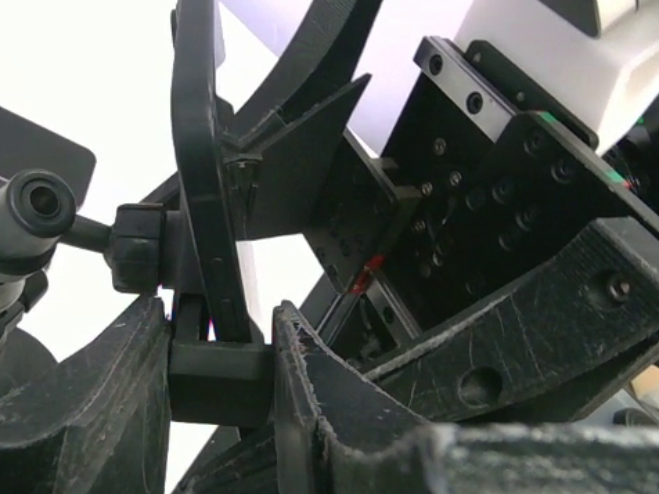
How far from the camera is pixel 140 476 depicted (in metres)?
0.10

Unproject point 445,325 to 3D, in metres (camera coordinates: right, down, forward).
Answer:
(0.028, 0.019, 0.153)

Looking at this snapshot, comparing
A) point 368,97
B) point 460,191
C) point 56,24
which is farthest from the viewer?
point 368,97

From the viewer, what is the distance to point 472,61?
182mm

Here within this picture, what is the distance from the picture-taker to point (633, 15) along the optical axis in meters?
0.15

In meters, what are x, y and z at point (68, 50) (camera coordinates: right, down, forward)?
(-0.256, -0.193, 0.556)

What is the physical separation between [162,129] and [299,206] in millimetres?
400

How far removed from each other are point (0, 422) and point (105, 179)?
0.47 meters

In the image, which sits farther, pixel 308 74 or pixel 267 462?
pixel 308 74

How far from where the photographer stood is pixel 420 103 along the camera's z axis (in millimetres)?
193

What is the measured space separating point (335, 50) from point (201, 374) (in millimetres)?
112

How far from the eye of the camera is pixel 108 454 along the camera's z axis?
0.251ft

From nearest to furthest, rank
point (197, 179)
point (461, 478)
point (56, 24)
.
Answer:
point (461, 478) → point (197, 179) → point (56, 24)

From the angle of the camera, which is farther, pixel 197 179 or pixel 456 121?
pixel 456 121

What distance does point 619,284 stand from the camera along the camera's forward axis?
0.13 metres

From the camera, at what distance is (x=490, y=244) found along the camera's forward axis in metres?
0.17

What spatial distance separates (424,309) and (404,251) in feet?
0.07

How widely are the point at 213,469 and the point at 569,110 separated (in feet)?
0.43

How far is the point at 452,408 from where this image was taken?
5.65 inches

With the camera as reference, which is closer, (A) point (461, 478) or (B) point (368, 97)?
(A) point (461, 478)

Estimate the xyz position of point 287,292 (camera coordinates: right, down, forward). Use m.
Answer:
(-0.042, 0.044, 0.576)

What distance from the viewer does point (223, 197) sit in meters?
0.12

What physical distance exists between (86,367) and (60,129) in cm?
46.9
